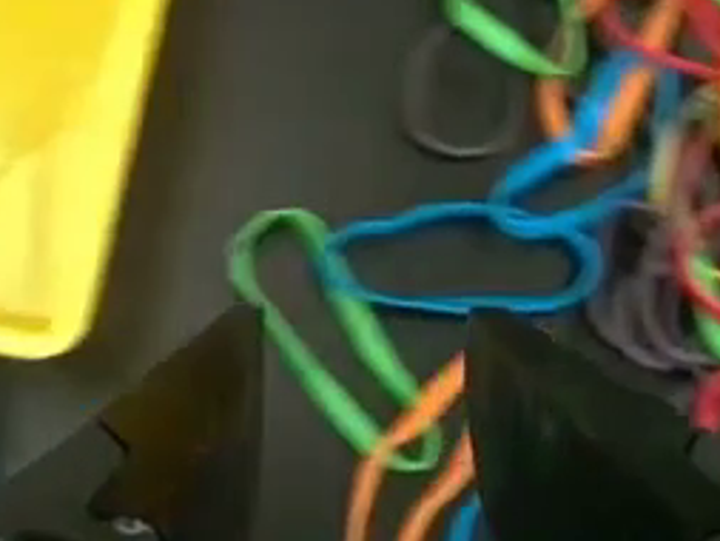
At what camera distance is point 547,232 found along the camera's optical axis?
25.8 cm

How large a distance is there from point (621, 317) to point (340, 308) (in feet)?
0.26

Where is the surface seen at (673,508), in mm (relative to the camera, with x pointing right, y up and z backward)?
(21, -16, -65)

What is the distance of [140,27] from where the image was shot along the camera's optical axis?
0.667ft

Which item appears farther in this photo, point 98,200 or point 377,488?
point 377,488

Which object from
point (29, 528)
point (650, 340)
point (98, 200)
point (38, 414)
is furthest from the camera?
point (650, 340)

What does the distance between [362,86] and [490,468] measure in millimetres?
188

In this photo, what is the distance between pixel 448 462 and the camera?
247 millimetres

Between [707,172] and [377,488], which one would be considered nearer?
[377,488]

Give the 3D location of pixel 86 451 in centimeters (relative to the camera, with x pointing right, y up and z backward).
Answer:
(-2.0, -1.3, -6.8)

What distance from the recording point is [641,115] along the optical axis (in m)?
0.28

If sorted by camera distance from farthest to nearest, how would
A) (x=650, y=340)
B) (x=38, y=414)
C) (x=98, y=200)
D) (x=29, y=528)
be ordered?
(x=650, y=340), (x=38, y=414), (x=98, y=200), (x=29, y=528)

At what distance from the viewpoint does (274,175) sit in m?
0.26

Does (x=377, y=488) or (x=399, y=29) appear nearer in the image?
(x=377, y=488)

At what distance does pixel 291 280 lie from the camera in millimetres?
253

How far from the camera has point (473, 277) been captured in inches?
10.25

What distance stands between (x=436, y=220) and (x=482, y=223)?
0.043 feet

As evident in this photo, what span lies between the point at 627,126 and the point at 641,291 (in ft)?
0.17

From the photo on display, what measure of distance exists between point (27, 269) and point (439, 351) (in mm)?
113

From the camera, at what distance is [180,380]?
0.08 metres

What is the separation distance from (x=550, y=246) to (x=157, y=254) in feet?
0.36

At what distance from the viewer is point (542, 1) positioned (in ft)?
0.93

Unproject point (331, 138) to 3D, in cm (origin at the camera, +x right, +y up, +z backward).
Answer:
(-0.9, 3.8, -26.4)
